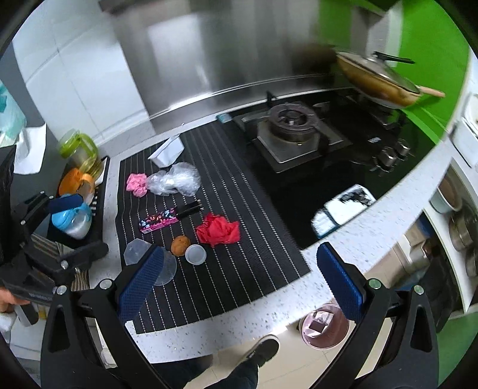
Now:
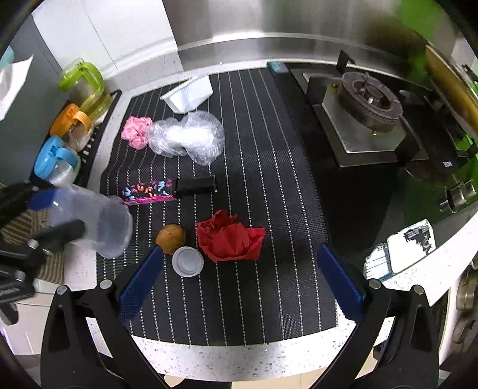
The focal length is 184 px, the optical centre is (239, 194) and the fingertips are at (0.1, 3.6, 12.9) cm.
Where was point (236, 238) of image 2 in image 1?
[222, 225]
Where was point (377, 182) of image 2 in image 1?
[307, 173]
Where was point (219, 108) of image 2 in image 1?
[190, 157]
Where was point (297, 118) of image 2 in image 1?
[243, 152]
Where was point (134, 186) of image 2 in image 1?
[148, 218]
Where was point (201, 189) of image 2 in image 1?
[193, 210]
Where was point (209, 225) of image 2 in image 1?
[204, 225]
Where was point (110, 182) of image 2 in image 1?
[124, 222]
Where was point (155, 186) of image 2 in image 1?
[163, 214]
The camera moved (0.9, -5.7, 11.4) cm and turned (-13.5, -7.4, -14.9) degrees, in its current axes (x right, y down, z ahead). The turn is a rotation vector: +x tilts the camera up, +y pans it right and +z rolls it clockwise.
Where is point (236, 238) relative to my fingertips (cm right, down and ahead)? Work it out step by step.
In image 1: (222, 225)
Lens distortion: small
With the camera's turn undone = (222, 225) rotated by (13.5, 7.4, 14.9) degrees = (244, 179)
Disparity in y = 179 - 238 = -59 px
Pixels from centre = 179 - 194 = -15 px
Depth = (focal length × move down - pixels from centre × move ahead) / disparity = (184 × (-5.7) - (-15) × 11.4) / (-59) = (-1048.8 - (-171)) / (-59) = -877.8 / (-59) = 14.9 cm
Right of the camera = (x - centre x) × depth / focal length = (236 - 239) × 14.9 / 184 = -0.2 cm
Down from the camera = (y - centre y) × depth / focal length = (238 - 194) × 14.9 / 184 = 3.6 cm
Offset = (right, down, depth) - fingertips = (-0.2, 3.6, 14.9) - (0.1, 3.6, 12.9) = (-0.3, 0.0, 2.0) cm
Is that point where the fingertips would close? no
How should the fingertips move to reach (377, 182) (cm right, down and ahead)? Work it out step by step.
In image 1: (307, 173)
Lens distortion: too large to triangulate
Estimated depth ≈ 18.9 cm
Right of the camera ≈ 17.9 cm
Down from the camera ≈ -1.6 cm
Offset = (right, down, depth) - fingertips = (17.9, -1.6, 18.9) - (0.1, 3.6, 12.9) = (17.8, -5.2, 6.0) cm
Is that point where the fingertips would close? no
